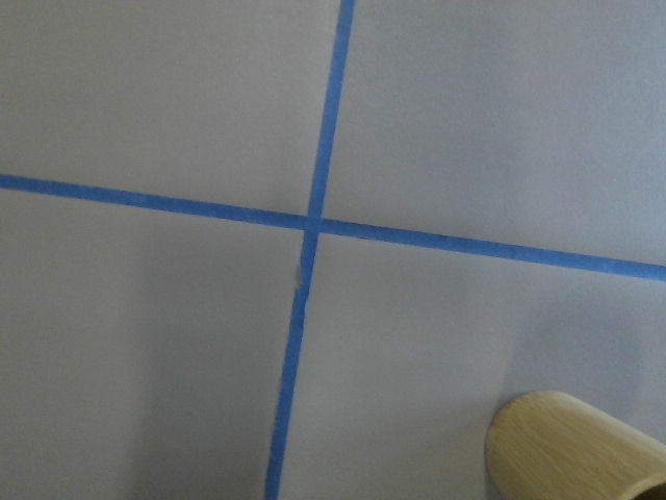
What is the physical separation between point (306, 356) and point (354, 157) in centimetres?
13.8

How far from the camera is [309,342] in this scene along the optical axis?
0.32 metres

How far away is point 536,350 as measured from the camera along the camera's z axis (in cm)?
32.2

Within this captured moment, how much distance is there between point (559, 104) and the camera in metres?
0.33

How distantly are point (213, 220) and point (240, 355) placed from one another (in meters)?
0.09

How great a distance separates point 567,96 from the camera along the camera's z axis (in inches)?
12.94

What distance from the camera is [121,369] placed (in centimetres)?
32.3

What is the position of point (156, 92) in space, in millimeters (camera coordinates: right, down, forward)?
(-122, -107, 331)

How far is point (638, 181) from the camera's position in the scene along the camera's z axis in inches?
12.83

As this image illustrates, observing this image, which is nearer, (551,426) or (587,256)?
(551,426)

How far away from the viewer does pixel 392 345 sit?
323 millimetres

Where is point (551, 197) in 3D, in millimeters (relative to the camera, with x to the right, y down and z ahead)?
(147, -35, 326)

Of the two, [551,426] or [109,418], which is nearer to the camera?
[551,426]

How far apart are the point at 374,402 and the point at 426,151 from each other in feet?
0.57

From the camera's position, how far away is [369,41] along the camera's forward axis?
332 millimetres

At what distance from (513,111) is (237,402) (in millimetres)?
271

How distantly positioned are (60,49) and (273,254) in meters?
0.21

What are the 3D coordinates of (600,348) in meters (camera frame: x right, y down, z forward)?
(0.178, 0.067, 0.321)

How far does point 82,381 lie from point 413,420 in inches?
8.79

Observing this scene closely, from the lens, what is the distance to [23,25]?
33.4cm
